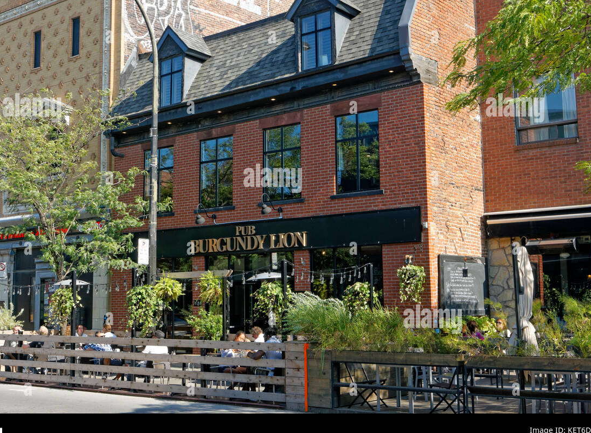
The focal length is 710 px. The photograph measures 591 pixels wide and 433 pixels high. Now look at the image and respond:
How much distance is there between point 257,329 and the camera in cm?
1428

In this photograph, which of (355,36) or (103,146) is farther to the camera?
(103,146)

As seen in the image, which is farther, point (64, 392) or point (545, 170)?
point (545, 170)

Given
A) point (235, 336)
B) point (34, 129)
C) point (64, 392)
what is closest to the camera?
point (64, 392)

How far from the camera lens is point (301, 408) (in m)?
11.3

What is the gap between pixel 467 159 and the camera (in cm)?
1910

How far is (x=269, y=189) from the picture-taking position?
789 inches

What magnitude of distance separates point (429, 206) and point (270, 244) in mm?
4696

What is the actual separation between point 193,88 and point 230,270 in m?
6.83

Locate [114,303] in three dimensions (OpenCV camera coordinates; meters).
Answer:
(-5.87, 2.82, 22.97)

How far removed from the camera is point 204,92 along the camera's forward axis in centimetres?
2158

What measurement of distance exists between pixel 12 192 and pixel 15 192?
2.30ft

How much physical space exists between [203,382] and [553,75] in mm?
7775

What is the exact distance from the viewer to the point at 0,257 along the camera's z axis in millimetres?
27106

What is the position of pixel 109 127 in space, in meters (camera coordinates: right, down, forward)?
(-5.82, -2.79, 22.07)

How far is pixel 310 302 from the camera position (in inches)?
468

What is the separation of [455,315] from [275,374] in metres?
6.76

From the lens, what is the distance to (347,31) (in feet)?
63.5

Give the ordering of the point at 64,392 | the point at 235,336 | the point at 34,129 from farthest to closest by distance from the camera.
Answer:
the point at 34,129
the point at 235,336
the point at 64,392

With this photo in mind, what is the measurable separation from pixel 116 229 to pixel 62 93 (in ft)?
23.2

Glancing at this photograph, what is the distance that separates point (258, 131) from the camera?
801 inches

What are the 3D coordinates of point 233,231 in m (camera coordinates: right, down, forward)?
(-1.78, 0.43, 20.39)
